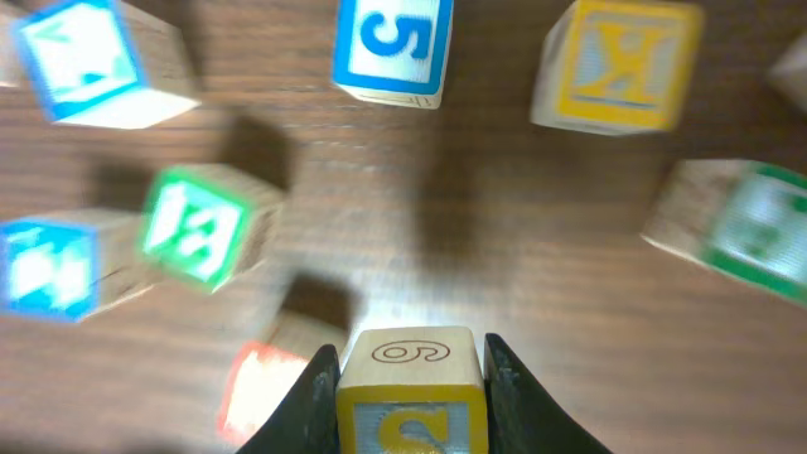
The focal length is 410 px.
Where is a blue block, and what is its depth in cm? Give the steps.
Pixel: (48, 250)
Opposite edges: (49, 221), (49, 319)
Span in pixels = 319 - 221 = 98 px
True span ≈ 3.4 cm
Distance = focal length × true span / span in pixels = 410 × 3.4 / 98 = 14.2 cm
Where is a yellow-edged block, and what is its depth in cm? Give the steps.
Pixel: (410, 392)
Opposite edges: (338, 390), (483, 390)
Span in pixels = 483 - 338 = 145 px
True span ≈ 2.7 cm
Distance = focal length × true span / span in pixels = 410 × 2.7 / 145 = 7.6 cm
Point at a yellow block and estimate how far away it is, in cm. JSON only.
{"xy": [634, 38], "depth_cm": 10.4}
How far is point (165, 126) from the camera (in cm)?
15.4
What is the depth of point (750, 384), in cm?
14.5
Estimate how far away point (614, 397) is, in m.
0.15
